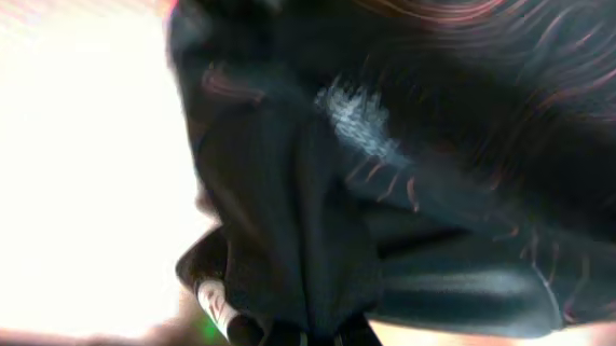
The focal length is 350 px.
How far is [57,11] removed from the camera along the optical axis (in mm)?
182

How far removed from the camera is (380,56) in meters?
0.230

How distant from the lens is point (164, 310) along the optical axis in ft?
0.911

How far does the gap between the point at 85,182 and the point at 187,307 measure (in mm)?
125

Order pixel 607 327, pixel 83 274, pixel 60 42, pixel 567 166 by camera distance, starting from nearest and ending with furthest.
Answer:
pixel 60 42
pixel 83 274
pixel 567 166
pixel 607 327

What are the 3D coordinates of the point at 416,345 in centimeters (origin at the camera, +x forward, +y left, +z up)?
(36.8, -11.7, -18.5)

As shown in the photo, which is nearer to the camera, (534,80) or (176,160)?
(176,160)

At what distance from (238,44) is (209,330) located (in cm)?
23.1

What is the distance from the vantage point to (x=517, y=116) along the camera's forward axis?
0.884 ft

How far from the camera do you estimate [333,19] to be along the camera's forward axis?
214 mm

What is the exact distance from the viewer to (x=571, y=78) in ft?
0.861

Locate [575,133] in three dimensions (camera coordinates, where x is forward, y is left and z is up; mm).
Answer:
(282, -223, 33)

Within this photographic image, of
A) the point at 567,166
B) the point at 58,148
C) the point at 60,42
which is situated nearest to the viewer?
the point at 60,42

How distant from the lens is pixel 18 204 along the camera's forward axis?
21.9cm

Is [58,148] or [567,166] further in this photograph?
[567,166]

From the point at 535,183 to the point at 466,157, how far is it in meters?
0.075

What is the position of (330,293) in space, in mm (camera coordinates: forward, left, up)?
(83, -5, -29)

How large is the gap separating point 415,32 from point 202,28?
13.3 cm

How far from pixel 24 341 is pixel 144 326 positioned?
80 mm

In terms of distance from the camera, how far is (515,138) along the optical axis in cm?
27.5

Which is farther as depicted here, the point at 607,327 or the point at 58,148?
the point at 607,327

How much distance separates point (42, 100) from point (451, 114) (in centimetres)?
26.1

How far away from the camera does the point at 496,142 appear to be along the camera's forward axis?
27.3 cm
